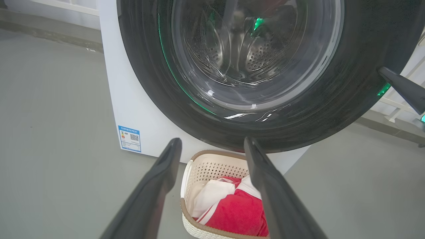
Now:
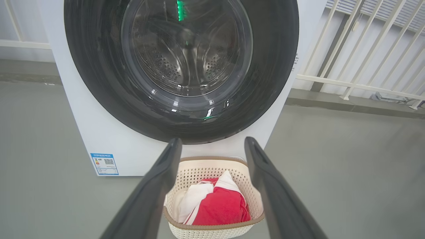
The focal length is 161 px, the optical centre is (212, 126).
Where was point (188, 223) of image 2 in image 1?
[202, 221]
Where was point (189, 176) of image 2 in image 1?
[210, 170]
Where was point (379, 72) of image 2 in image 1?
out of view
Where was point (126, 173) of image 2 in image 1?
[148, 153]
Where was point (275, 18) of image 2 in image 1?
[361, 10]
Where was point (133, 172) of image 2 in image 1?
[154, 152]
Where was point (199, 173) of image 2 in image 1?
[221, 169]
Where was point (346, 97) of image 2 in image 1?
[392, 119]
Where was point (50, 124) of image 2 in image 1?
[86, 90]
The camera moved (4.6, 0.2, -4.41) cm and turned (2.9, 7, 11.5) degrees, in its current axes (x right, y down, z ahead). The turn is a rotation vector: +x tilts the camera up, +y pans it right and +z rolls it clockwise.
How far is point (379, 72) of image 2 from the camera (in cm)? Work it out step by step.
Same point in image 1: out of view, so can't triangulate
Depth by eye ≈ 155.1 cm
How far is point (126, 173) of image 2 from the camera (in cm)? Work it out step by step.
Same point in image 1: (148, 153)
Lens distortion: small
Corrected for the turn = (148, 153) rotated by (-2.9, -7, -11.5) degrees = (131, 178)
Parallax in x = 131 − 126 = 5 px, too small to triangulate
Depth by eye ≈ 57.7 cm
